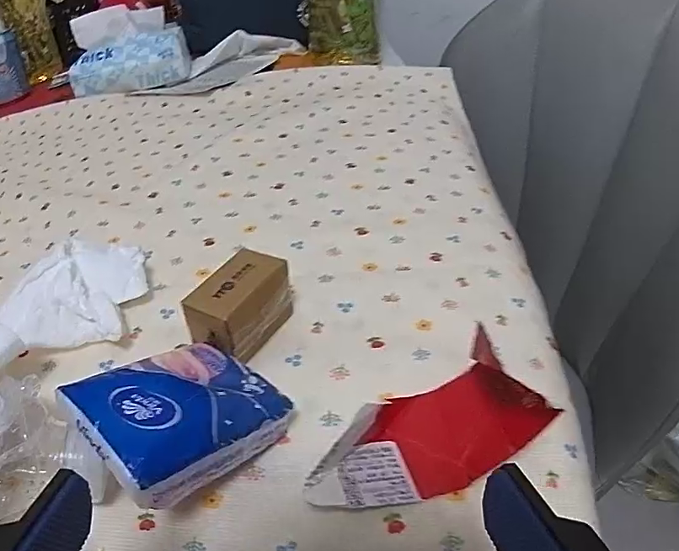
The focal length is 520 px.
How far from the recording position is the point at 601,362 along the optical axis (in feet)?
1.80

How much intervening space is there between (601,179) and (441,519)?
0.50 metres

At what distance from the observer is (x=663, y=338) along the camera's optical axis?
1.430 feet

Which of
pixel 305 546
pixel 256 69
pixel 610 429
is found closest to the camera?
pixel 305 546

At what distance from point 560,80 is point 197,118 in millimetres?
419

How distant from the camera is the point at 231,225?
0.32m

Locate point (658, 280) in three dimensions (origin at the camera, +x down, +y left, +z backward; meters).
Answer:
(-0.003, -0.331, -0.463)

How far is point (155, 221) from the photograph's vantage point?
32.3cm

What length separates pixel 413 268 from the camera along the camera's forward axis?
0.907 ft

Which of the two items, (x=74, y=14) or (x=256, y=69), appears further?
(x=74, y=14)

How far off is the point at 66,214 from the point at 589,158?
54.2cm

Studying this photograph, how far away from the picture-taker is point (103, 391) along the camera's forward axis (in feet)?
0.53

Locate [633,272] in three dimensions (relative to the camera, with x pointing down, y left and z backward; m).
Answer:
(-0.011, -0.324, -0.503)

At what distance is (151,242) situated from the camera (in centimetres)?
30.4

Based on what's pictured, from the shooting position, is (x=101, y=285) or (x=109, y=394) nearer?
(x=109, y=394)

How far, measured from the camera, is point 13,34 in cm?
60.0

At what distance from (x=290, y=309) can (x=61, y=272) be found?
127mm

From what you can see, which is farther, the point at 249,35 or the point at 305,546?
the point at 249,35

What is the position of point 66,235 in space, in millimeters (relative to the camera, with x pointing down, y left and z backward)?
(-31, 185, -319)

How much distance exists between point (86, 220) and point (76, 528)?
0.927ft

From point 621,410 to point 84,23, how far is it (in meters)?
0.75

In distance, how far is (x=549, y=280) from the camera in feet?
2.08

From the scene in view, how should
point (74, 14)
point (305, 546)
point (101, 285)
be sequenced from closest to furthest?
point (305, 546) < point (101, 285) < point (74, 14)
